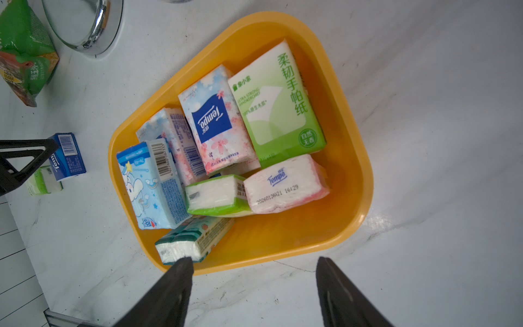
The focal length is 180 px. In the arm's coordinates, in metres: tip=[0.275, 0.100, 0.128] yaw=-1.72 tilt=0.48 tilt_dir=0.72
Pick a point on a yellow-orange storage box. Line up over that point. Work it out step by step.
Yellow-orange storage box: at (282, 240)
Going straight down, the gripper lands at: (294, 196)
Gap right in the picture ≈ -0.001 m
Gap up in the picture ≈ -0.021 m
Picture right, in the arm's axes = (cos(yaw), sin(yaw)) = (cos(-1.72), sin(-1.72)) = (-0.149, -0.989)
Picture up, in the arm's axes = (-sin(yaw), cos(yaw)) = (0.989, -0.149)
Move = gap right × picture right + gap up × picture up = -0.001 × (-0.149, -0.989) + (-0.021) × (0.989, -0.149) = (-0.021, 0.004) m
Target = tip + move = (0.275, 0.100) + (-0.021, 0.004) = (0.254, 0.104) m
Length of the move = √((-0.021)² + 0.004²) = 0.021 m
Already lined up (within 0.02 m)? 0.021 ≥ 0.02, so no
